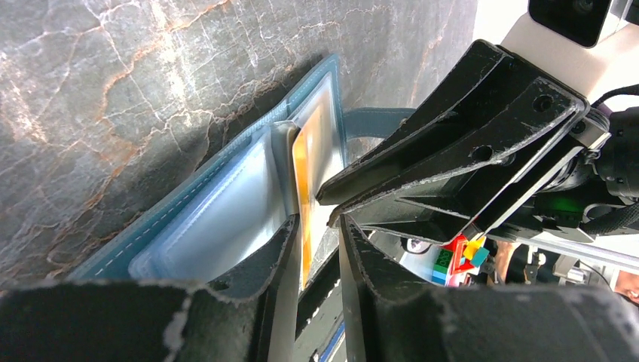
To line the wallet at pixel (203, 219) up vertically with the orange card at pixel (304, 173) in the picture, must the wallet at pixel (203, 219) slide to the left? No.
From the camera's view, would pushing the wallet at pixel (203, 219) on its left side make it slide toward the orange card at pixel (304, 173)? Yes.
